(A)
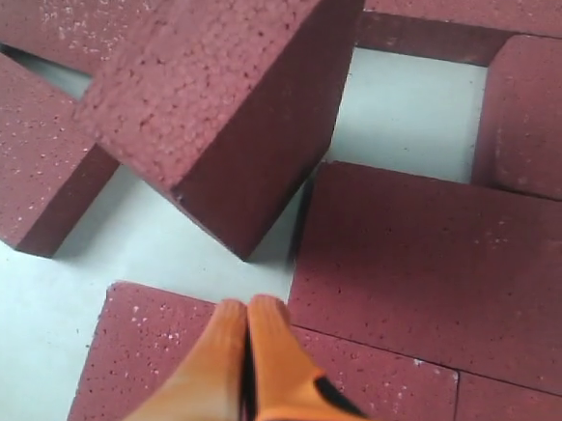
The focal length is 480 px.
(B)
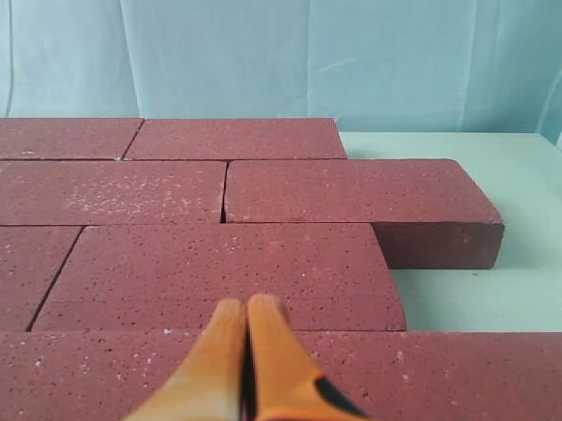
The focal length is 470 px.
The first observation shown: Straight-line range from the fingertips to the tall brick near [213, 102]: 0.068 m.
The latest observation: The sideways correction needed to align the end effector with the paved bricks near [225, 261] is 0.017 m to the left.
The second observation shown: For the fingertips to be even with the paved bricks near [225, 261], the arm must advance 0.215 m.
